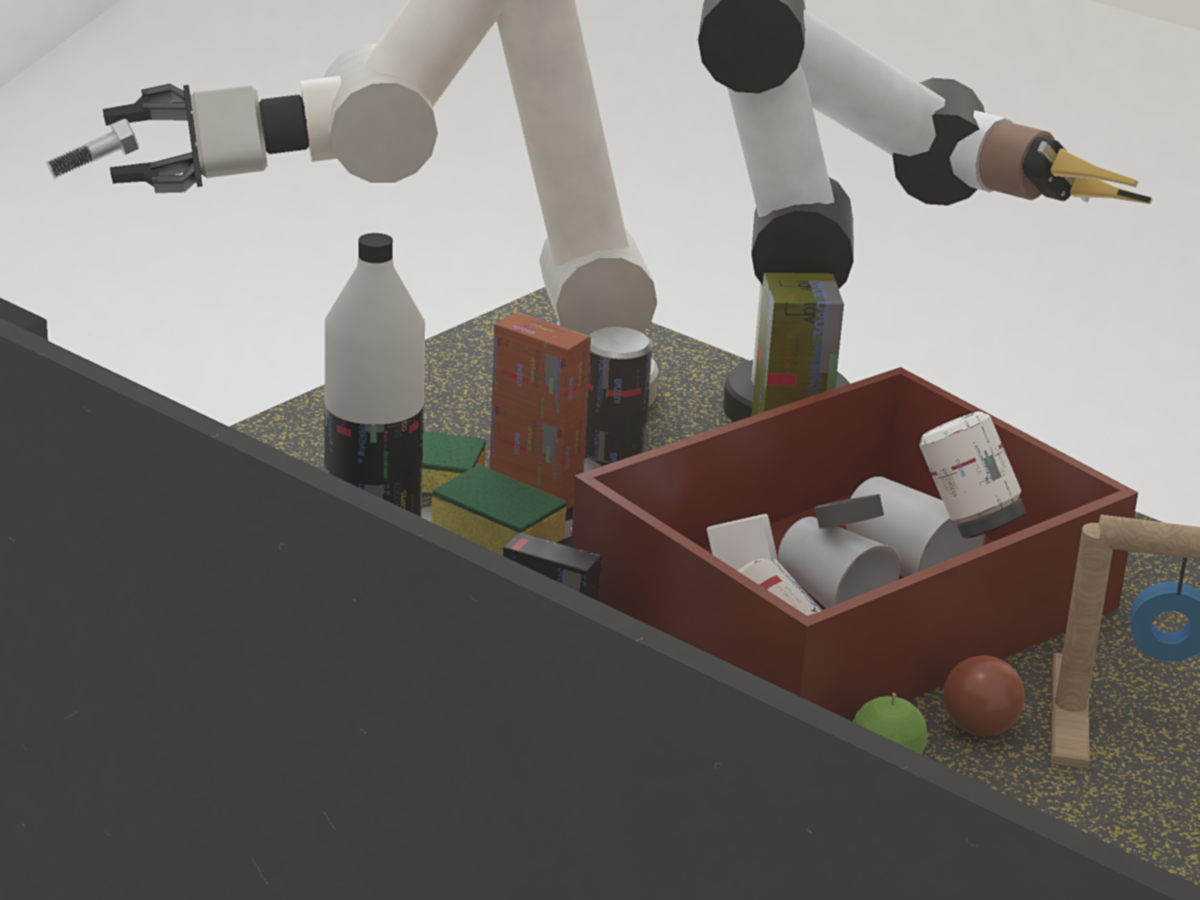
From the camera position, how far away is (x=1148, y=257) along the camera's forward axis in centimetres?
543.4

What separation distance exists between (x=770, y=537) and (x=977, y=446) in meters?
0.209

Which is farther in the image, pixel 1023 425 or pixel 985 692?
pixel 1023 425

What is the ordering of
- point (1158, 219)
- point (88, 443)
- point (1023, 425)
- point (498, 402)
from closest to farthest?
point (88, 443), point (498, 402), point (1023, 425), point (1158, 219)

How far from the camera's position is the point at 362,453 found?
2.254 meters

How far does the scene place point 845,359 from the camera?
16.135 feet

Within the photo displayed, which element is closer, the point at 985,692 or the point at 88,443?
the point at 88,443

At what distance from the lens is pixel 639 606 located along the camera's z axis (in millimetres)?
2223

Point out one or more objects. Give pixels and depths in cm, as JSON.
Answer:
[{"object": "block", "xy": [742, 541], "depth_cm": 228.3}]

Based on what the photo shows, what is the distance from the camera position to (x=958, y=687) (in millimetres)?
2112

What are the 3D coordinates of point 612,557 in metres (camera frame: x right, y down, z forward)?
(0.011, 0.094, 2.236)

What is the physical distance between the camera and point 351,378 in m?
2.223

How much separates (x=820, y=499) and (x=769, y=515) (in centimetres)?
6.6

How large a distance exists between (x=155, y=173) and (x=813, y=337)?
644mm

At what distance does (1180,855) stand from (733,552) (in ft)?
1.609

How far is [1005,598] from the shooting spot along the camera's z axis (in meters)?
2.208

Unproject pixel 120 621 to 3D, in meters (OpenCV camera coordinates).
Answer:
(-0.368, 0.131, 1.969)

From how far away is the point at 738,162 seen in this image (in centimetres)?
580.0
